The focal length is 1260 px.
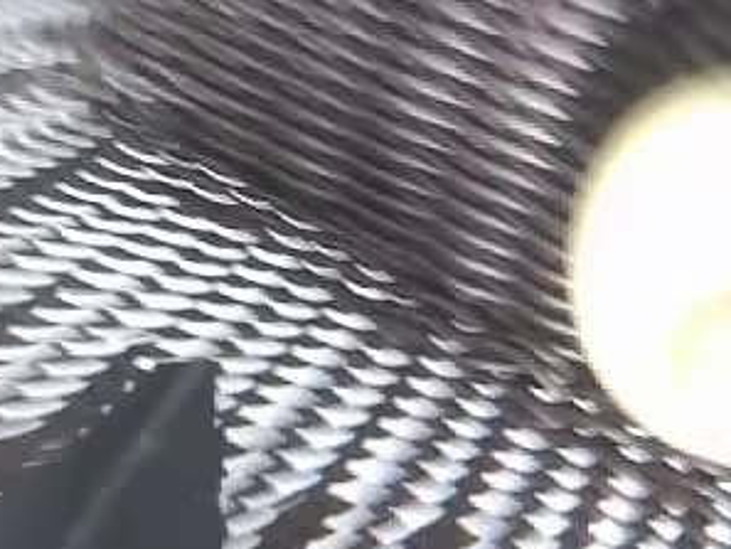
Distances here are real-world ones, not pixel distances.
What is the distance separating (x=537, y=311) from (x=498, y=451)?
0.03 m

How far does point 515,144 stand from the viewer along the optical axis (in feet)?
0.71

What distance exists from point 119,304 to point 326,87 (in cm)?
5.5

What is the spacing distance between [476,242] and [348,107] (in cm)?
3.4

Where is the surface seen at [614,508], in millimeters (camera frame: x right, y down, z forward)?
(44, 41, 229)

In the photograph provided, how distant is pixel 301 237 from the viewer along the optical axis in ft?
0.79

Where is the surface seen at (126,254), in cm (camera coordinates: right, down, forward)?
(-4.4, -0.4, 24.2)

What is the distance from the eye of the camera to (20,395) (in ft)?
0.73

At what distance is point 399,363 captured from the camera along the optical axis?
238 mm

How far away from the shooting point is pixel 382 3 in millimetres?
216

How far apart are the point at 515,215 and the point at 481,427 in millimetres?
40

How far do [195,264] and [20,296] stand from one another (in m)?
0.03

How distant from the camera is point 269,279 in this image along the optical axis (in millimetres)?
242

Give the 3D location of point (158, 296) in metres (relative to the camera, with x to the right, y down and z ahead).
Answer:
(-0.038, 0.004, 0.239)

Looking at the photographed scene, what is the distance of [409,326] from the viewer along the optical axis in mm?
239

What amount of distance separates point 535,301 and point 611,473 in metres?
0.03

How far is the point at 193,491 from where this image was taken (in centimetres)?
9.9

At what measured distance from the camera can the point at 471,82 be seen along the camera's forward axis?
215 millimetres
